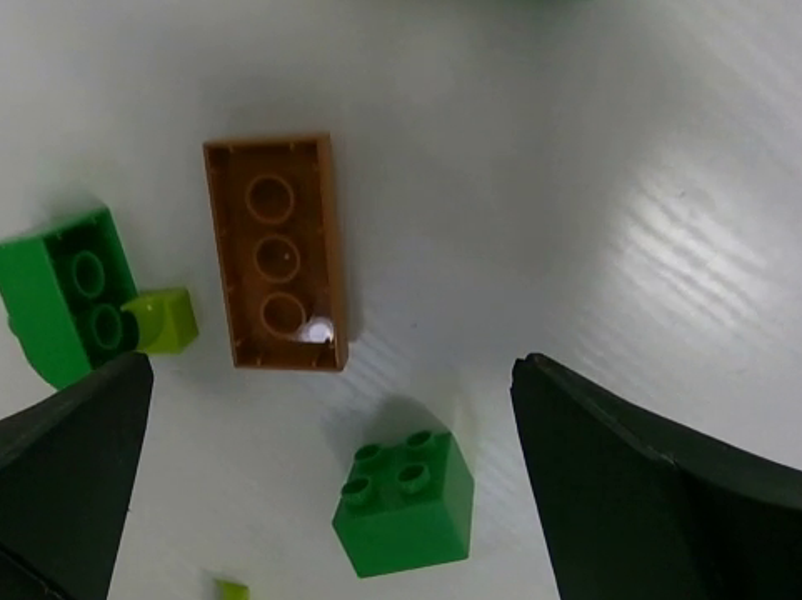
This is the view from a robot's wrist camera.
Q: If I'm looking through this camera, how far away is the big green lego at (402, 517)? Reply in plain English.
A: The depth is 0.168 m.
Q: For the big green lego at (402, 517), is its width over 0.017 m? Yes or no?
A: Yes.
